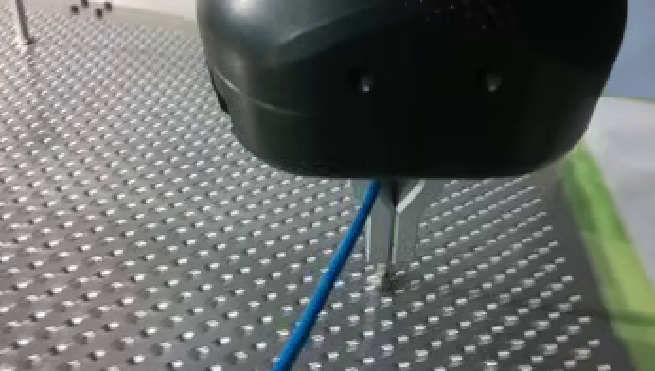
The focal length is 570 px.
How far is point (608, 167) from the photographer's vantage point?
0.559 meters

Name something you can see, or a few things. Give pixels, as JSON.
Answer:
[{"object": "blue cable", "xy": [309, 317]}]

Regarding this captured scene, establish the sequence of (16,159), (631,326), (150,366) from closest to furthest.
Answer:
(150,366)
(631,326)
(16,159)

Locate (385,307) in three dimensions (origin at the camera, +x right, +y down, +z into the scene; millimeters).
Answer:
(36, 75, 350)

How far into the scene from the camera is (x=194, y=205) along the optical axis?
419 mm

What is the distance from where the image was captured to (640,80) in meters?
0.784

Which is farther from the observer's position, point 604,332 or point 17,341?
point 604,332

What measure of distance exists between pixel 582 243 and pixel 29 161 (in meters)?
0.423

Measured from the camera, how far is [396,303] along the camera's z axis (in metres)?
0.355

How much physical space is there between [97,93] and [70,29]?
174 mm

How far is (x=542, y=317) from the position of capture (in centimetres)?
36.0

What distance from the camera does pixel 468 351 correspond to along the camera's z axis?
32.7 centimetres

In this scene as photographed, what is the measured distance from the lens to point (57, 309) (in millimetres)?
325

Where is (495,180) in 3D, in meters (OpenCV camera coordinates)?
(0.147, -0.004, 0.502)

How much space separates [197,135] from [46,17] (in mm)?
322

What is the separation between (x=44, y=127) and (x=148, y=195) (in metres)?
0.133

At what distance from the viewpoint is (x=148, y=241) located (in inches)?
14.92

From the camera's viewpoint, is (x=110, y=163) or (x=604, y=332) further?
(x=110, y=163)
